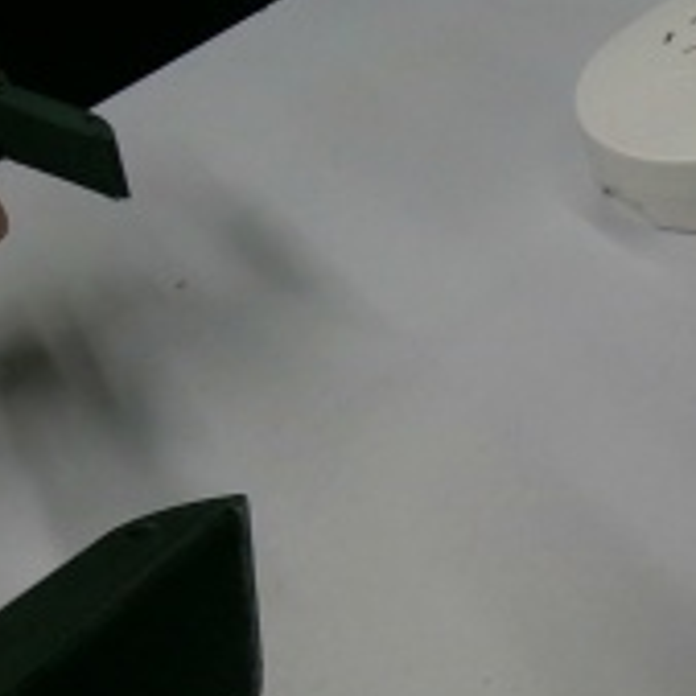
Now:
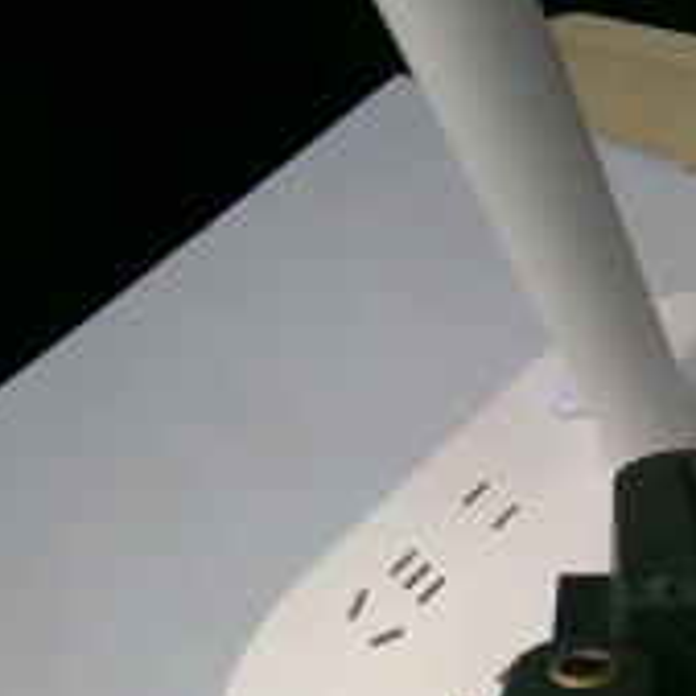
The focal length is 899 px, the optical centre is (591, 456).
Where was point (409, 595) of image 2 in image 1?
out of view
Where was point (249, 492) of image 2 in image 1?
[526, 42]
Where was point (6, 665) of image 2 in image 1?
[342, 140]
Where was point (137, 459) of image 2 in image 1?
[421, 32]
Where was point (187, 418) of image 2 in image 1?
[459, 7]
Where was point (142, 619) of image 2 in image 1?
[453, 109]
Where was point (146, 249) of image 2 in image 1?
out of view
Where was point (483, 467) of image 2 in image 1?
out of view
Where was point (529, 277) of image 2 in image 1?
out of view
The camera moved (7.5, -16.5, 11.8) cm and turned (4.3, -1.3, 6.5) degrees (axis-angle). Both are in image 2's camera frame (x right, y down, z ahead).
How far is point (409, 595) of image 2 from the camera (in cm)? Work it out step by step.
Same point in image 1: out of view, so can't triangulate
Depth ≈ 21.0 cm
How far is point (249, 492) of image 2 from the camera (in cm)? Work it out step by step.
Same point in image 1: (526, 42)
Lens distortion: small
Without the rotation = (526, 42) rotated by (-4.3, 1.3, -6.5) degrees = (507, 130)
Shift in y = 130 - 492 = -362 px
Pixels from centre = 130 - 456 = -326 px
Depth = (focal length × move down - pixels from centre × move ahead) / shift = (899 × (-16.5) - (-326) × 11.8) / (-362) = (-14833.5 - (-3846.8)) / (-362) = -10986.7 / (-362) = 30.4 cm
